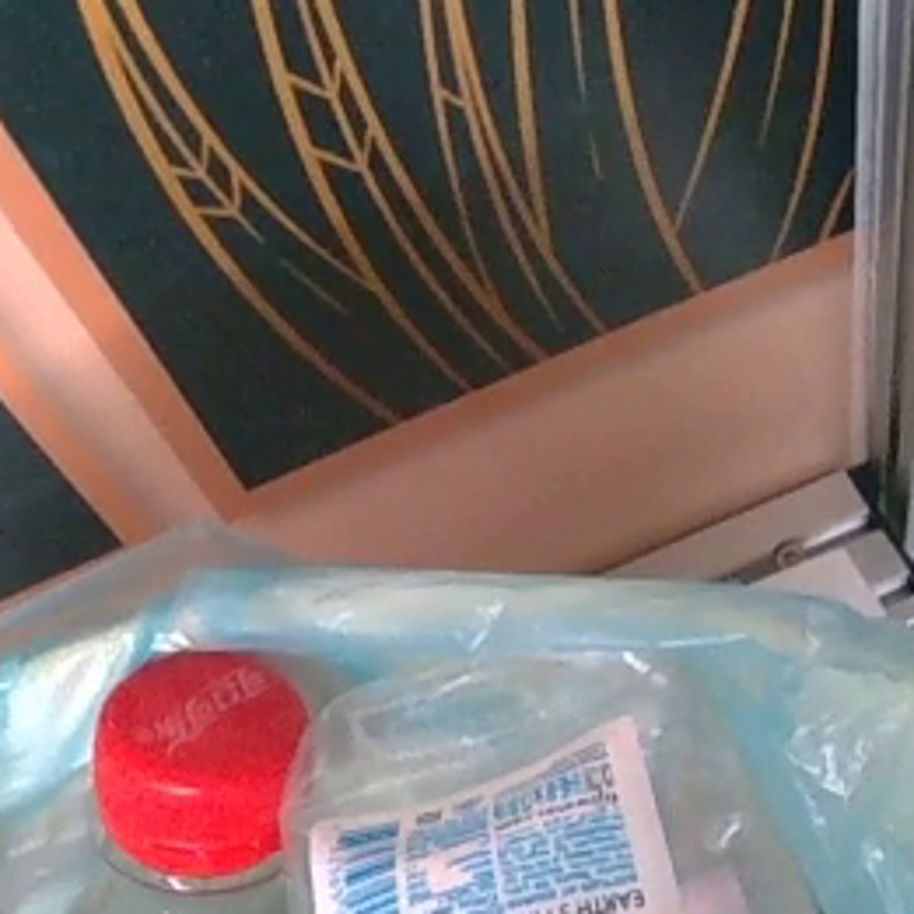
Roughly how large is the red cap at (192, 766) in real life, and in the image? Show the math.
True span ≈ 3.1 cm
Edge pixels: (168, 879), (218, 653)
Apparent span = √((218 − 168)² + (879 − 653)²) = 231 px
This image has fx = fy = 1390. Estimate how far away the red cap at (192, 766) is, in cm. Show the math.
Depth = focal length × true span ÷ apparent span = 1390 × 3.1 ÷ 231 = 18.7 cm
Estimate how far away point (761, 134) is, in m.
0.389
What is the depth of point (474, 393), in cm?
43.8
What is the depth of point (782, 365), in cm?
47.8
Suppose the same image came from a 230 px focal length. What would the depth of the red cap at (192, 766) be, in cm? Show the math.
Depth = focal length × true span ÷ apparent span = 230 × 3.1 ÷ 231 = 3.1 cm
